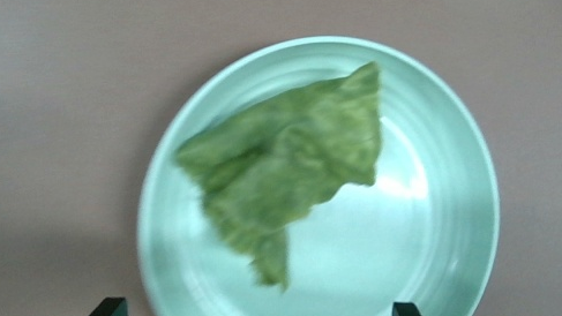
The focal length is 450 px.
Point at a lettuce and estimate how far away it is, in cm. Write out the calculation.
Location: (292, 165)
Edges: (213, 227), (381, 129)
Apparent size = √((381 − 213)² + (227 − 129)²) = 194 px
Physical size ≈ 10.0 cm
Distance from the camera = focal length × physical size ÷ apparent size = 450 × 10.0 ÷ 194 = 23.2 cm
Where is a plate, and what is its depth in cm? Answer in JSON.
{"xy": [447, 264], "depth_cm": 26.8}
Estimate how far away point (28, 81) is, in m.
0.222
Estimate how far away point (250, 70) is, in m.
0.229
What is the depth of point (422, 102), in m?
0.258
